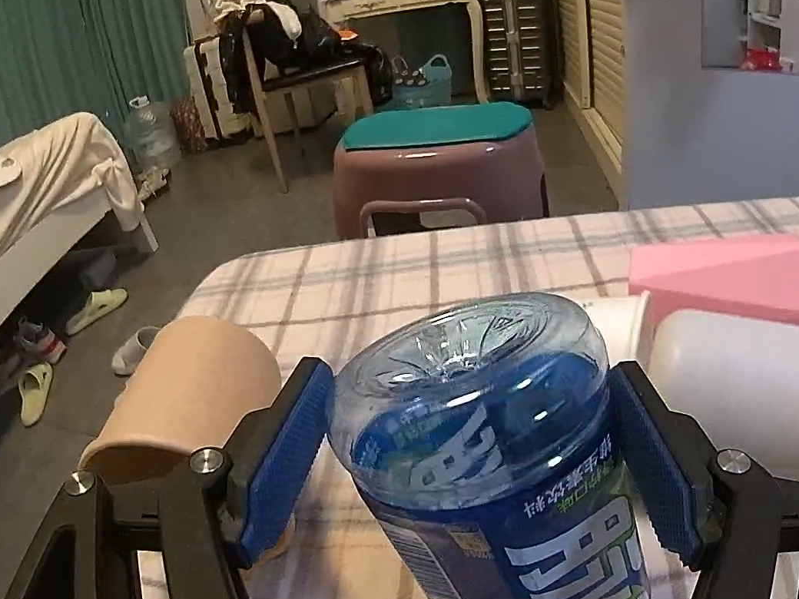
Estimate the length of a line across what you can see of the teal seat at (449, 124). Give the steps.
Actual span ≈ 31.2 cm
Opposite edges: (344, 133), (532, 118)
Span in pixels = sqrt((532 - 344)^2 + (133 - 118)^2) = 189 px
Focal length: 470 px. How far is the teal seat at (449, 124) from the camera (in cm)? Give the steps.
Distance from the camera = focal length * actual span / span in pixels = 470 * 31.2 / 189 = 77.6 cm
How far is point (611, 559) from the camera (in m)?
0.086
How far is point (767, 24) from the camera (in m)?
1.009
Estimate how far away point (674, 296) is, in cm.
20.4
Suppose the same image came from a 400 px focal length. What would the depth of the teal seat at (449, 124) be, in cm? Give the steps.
Distance from the camera = focal length * actual span / span in pixels = 400 * 31.2 / 189 = 66.0 cm
